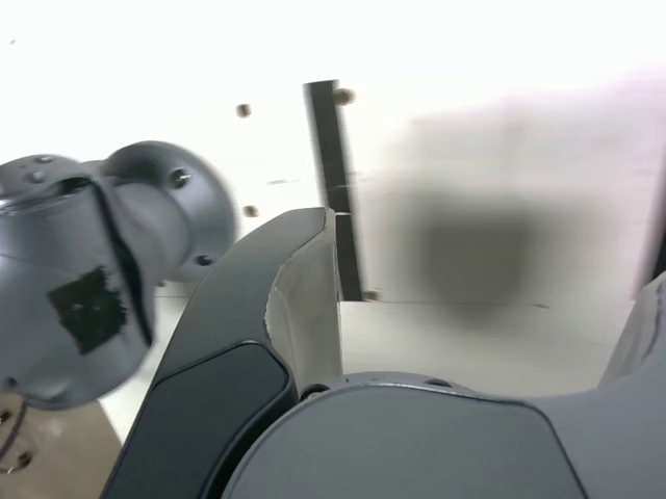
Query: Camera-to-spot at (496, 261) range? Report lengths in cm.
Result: I'd say 25.6 centimetres.
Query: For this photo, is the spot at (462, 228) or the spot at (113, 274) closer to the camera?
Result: Pretty sure it's the spot at (113, 274).
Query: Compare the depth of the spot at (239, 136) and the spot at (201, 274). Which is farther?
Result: I'd go with the spot at (201, 274).
